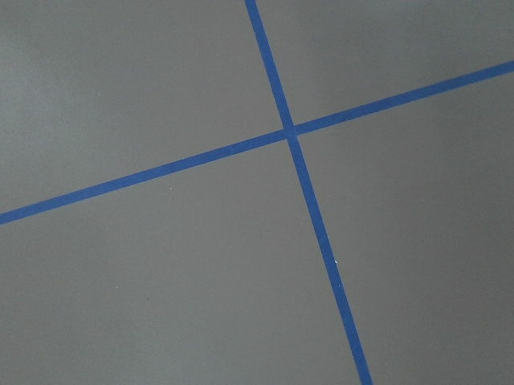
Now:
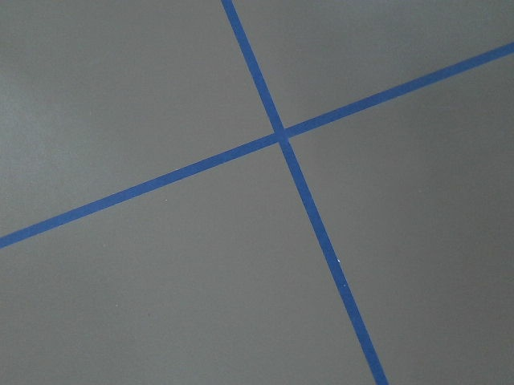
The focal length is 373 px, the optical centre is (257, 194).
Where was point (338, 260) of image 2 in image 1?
[335, 261]
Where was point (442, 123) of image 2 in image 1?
[454, 133]
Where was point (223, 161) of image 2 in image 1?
[230, 154]
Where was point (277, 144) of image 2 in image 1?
[285, 141]
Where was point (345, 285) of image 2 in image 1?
[340, 286]
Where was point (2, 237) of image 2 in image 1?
[7, 211]
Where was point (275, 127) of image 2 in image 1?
[285, 124]
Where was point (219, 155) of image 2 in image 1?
[226, 147]
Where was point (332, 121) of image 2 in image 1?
[342, 122]
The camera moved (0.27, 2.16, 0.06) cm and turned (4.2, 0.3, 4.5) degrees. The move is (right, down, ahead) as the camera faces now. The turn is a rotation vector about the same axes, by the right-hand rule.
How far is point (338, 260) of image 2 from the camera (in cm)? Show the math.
Match in image 1: (335, 261)
Lens distortion: small
Corrected for the turn = (335, 261) rotated by (-4.2, -0.3, -4.5) degrees = (340, 283)
Disparity in y = 283 - 260 = 23 px
Pixels from centre = 283 - 194 = 89 px
Depth = (focal length * move down - pixels from centre * move ahead) / disparity = (373 * 2.16 - 89 * 0.06) / 23 = (805.68 - 5.34) / 23 = 800.34 / 23 = 34.8 cm
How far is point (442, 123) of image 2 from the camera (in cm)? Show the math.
Match in image 1: (454, 133)
Lens distortion: small
Corrected for the turn = (454, 133) rotated by (-4.2, -0.3, -4.5) degrees = (445, 146)
Disparity in y = 146 - 123 = 23 px
Pixels from centre = 146 - 194 = -48 px
Depth = (focal length * move down - pixels from centre * move ahead) / disparity = (373 * 2.16 - (-48) * 0.06) / 23 = (805.68 - (-2.88)) / 23 = 808.56 / 23 = 35.2 cm
